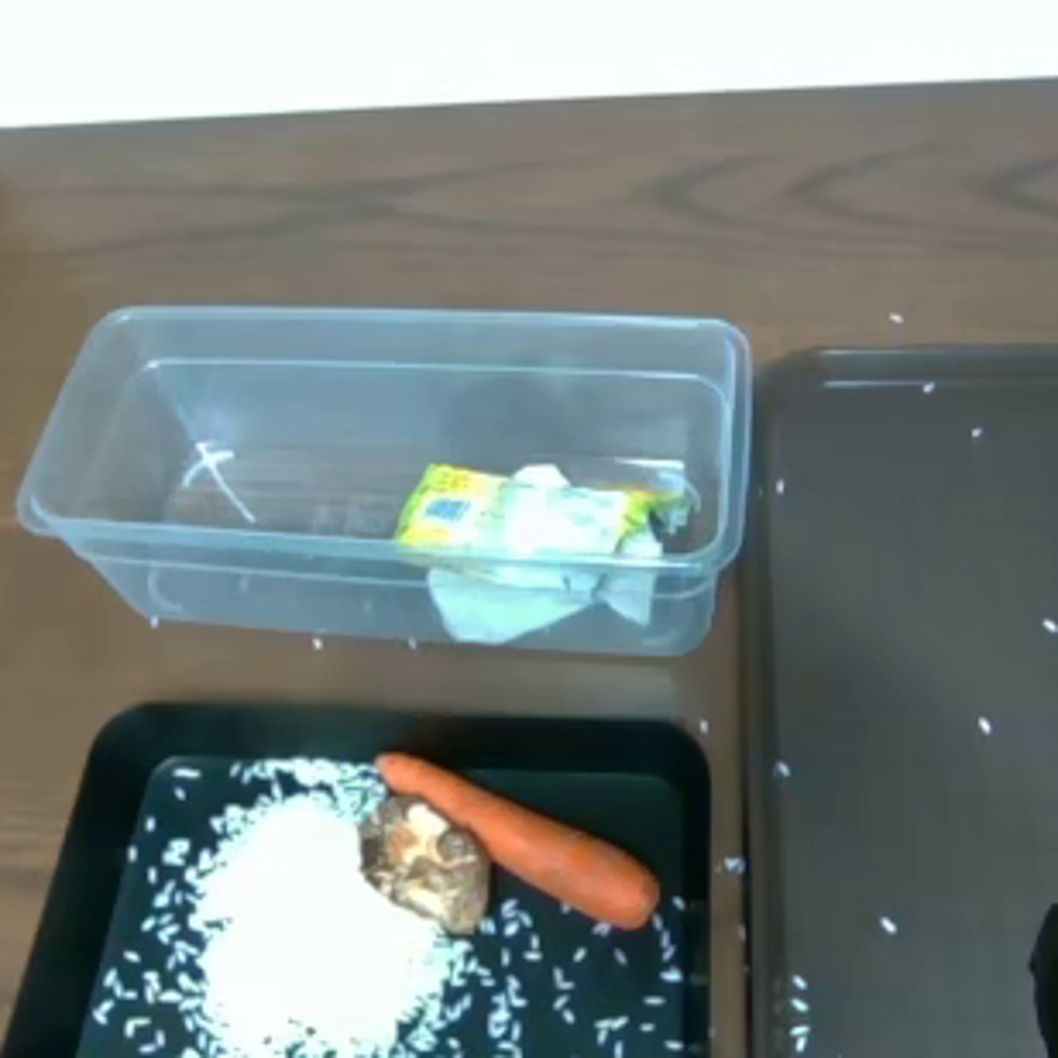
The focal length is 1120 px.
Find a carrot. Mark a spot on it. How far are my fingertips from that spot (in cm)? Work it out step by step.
Where the fingertips would meet: pixel (501, 955), depth ≈ 9.5 cm
Carrot: pixel (554, 857), depth ≈ 45.4 cm
Forward = object depth − fingertip depth = 45.4 − 9.5 = 35.9 cm
Right of the fingertips ≈ 1.8 cm
Down from the fingertips ≈ 8.7 cm
Total distance = √(forward² + right² + down²) = √(35.9² + 1.8² + 8.7²) = 37.0 cm
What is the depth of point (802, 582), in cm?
53.4
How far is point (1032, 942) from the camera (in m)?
0.44
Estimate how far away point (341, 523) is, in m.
0.59
